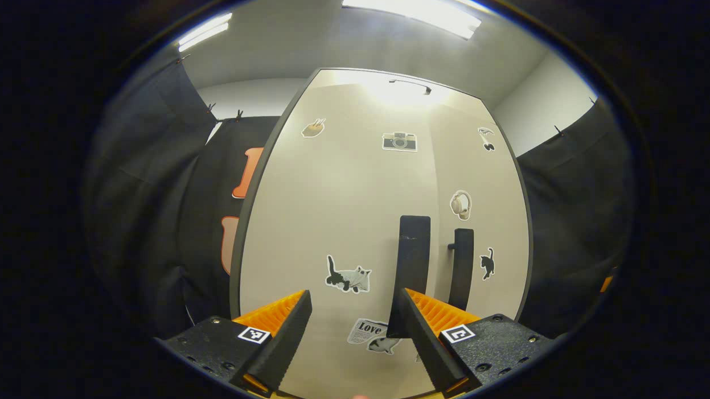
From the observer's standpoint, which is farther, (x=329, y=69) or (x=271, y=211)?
(x=329, y=69)

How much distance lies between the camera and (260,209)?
9.52 inches

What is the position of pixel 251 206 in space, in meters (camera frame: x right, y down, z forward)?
(-0.155, 0.012, 0.243)

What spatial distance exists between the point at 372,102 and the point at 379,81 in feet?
0.406

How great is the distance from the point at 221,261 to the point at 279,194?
758 mm

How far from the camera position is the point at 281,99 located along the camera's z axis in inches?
49.17

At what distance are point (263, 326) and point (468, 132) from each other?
465mm

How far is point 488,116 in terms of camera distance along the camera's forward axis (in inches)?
13.93

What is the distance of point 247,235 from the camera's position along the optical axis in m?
0.228

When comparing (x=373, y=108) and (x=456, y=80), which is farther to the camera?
(x=456, y=80)

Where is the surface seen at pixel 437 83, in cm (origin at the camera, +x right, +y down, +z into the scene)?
(24.4, -39.6, 39.6)

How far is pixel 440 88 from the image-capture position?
0.384 meters

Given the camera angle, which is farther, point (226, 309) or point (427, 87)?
point (226, 309)

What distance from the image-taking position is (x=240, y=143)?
83.9cm

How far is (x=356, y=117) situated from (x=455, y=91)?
35.1 cm

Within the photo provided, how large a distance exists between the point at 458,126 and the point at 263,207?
419mm

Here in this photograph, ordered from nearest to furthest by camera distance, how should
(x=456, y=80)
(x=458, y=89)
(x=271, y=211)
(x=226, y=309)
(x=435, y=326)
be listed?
1. (x=435, y=326)
2. (x=271, y=211)
3. (x=458, y=89)
4. (x=226, y=309)
5. (x=456, y=80)

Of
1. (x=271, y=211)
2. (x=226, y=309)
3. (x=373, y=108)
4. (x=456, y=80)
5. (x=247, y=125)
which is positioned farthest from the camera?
(x=456, y=80)

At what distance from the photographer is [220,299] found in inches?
24.08

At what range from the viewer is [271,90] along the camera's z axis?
128.7 cm

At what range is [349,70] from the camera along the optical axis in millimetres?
394

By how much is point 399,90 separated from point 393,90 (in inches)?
0.63

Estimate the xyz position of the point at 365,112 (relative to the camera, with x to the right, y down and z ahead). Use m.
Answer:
(0.021, -0.196, 0.323)
